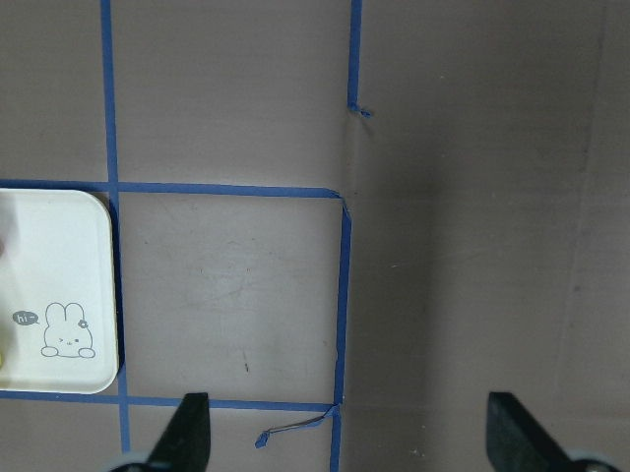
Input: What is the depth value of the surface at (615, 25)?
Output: About 43.2 centimeters.
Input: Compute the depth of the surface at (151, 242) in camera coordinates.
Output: Around 47.7 centimeters.
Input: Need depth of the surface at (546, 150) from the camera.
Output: It's 45.3 centimeters away.
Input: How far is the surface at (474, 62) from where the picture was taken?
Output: 44.0 centimeters or so.
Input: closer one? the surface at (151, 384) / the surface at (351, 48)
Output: The surface at (351, 48) is nearer.
